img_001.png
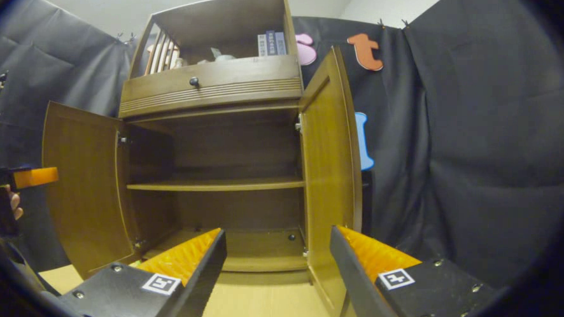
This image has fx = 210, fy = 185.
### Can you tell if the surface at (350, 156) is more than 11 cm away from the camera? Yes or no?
yes

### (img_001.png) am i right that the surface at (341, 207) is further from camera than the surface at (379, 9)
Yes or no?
no

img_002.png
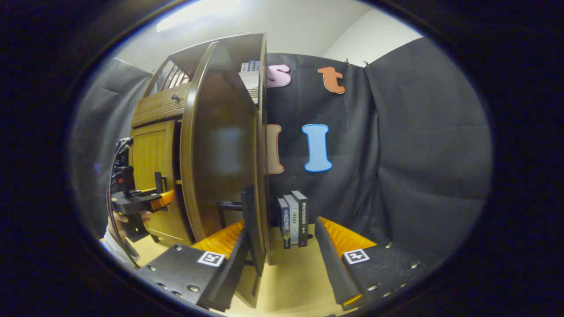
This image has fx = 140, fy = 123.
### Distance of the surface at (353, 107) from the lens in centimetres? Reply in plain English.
The surface at (353, 107) has a depth from the camera of 78.9 cm.

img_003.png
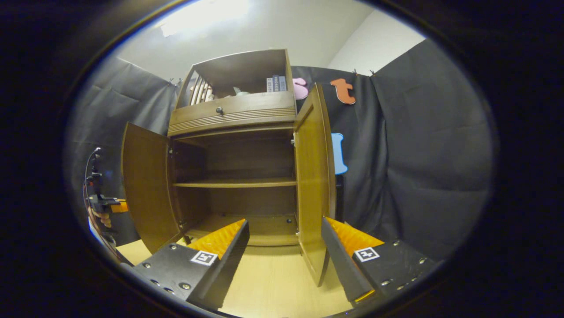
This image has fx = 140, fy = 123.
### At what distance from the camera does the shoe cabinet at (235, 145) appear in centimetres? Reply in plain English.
The shoe cabinet at (235, 145) sits 82.4 cm from the camera.

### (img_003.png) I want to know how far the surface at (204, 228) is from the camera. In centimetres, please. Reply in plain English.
The distance between the lens and the surface at (204, 228) is 57.8 cm.

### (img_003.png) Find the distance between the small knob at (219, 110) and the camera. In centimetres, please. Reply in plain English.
From where the picture was taken, the small knob at (219, 110) is about 46.4 cm away.

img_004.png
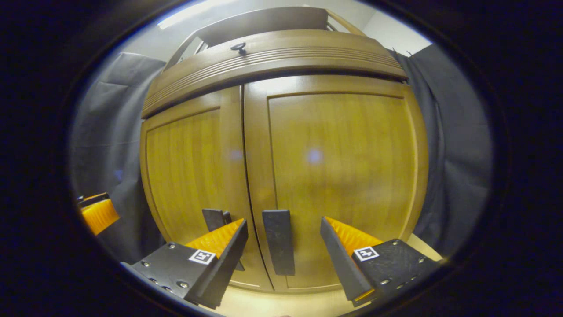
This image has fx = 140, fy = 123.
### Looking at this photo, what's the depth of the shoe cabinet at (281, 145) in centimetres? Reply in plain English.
Seen from the camera, the shoe cabinet at (281, 145) lies at a depth of 16.9 cm.

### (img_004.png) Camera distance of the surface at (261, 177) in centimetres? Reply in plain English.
In camera coordinates, the surface at (261, 177) has a depth of 17.4 cm.

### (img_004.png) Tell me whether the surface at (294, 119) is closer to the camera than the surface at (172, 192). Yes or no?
yes

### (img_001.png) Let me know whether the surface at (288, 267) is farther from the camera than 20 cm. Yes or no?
yes

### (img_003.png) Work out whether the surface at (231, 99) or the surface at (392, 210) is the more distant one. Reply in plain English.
For the surface at (231, 99) versus the surface at (392, 210), the deeper object is the surface at (392, 210).

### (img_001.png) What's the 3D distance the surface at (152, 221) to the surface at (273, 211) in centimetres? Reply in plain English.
Going straight from the surface at (152, 221) to the surface at (273, 211) covers 50.0 cm.

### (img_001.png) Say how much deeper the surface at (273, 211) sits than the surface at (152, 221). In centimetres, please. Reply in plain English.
From the camera, the surface at (273, 211) is more distant than the surface at (152, 221) by 22.6 cm.

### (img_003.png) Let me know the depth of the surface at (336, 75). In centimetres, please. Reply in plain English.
The surface at (336, 75) is at a depth of 92.6 cm.

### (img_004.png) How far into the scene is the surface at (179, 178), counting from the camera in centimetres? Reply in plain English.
The surface at (179, 178) has a depth from the camera of 19.3 cm.

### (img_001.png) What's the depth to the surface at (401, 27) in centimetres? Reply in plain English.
In camera coordinates, the surface at (401, 27) has a depth of 95.7 cm.

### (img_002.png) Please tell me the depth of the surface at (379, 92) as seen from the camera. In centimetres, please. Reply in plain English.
The estimated depth of the surface at (379, 92) from the camera is 71.3 cm.

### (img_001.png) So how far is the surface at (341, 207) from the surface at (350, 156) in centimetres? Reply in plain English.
Measured point to point, the surface at (341, 207) and the surface at (350, 156) are 9.1 cm apart.

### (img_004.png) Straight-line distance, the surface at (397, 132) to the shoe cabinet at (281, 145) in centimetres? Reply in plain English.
Measured point to point, the surface at (397, 132) and the shoe cabinet at (281, 145) are 16.6 cm apart.

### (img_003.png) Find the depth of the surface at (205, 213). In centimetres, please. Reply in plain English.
Looking through the camera, the surface at (205, 213) is about 73.3 cm away.

